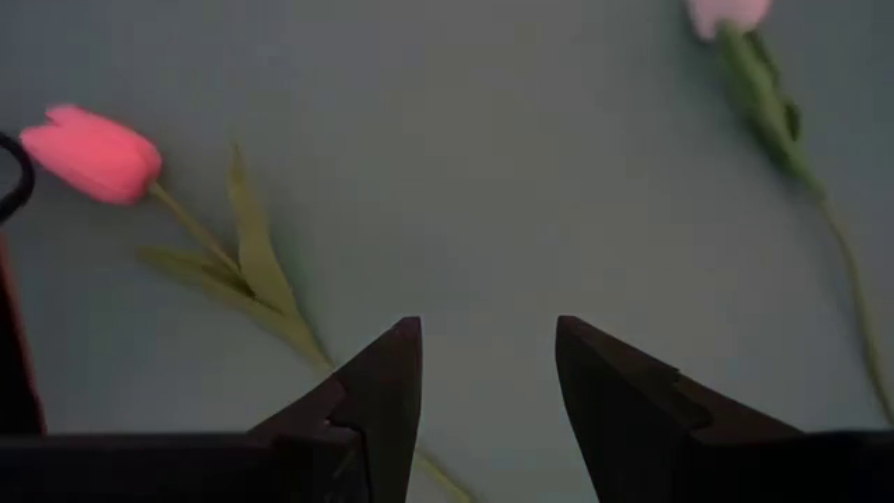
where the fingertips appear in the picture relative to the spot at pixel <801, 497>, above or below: above
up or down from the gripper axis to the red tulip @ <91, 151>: up
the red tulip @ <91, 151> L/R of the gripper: left
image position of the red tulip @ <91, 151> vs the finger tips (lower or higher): higher
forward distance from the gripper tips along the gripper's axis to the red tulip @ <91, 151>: 87 mm
